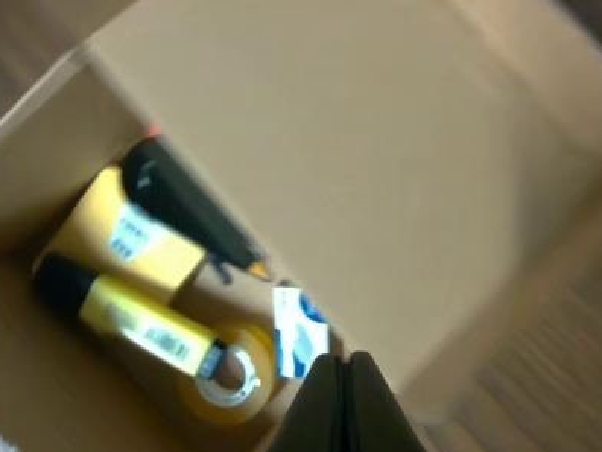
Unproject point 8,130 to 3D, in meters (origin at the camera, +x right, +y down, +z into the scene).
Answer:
(-0.123, -0.041, 0.216)

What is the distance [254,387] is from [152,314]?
0.070m

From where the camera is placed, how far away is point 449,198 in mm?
195

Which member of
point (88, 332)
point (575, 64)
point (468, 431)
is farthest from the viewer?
point (88, 332)

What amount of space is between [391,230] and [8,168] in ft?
0.585

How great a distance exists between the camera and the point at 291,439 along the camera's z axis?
0.065 meters

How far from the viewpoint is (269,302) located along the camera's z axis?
29.6 cm

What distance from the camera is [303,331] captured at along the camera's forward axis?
0.278 meters

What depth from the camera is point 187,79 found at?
207 millimetres

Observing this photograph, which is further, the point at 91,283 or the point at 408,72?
the point at 91,283

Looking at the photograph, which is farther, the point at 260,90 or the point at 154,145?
the point at 154,145

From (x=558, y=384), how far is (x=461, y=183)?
0.158 metres

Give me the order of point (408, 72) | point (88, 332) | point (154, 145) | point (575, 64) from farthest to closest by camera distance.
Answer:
point (88, 332), point (154, 145), point (408, 72), point (575, 64)

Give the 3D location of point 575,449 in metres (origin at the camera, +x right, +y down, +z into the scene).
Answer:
(0.158, 0.129, 0.274)

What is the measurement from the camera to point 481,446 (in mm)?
282

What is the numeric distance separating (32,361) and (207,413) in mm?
95

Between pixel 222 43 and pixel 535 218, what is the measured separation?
0.148 m

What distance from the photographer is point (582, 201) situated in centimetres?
19.1

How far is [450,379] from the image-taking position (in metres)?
0.188

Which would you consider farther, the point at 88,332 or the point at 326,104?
the point at 88,332

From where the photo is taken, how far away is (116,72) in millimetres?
209

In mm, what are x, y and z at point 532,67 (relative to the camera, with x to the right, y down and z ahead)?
(93, -64, 189)

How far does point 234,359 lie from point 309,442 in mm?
234
